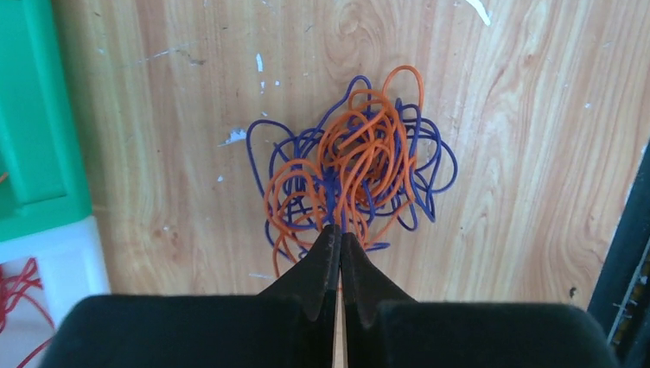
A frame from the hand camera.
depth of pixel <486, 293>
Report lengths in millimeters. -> 236
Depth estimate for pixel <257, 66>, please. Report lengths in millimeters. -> 196
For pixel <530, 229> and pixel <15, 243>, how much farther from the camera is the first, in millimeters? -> 34
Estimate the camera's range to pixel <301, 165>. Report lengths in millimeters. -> 205
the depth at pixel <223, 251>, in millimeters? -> 240
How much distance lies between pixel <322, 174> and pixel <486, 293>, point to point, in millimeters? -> 137
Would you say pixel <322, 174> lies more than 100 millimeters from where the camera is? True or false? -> true
